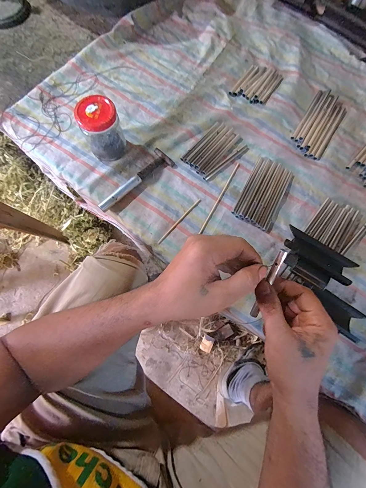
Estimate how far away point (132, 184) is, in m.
0.418
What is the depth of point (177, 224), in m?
0.417
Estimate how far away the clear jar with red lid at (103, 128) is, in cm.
41.1
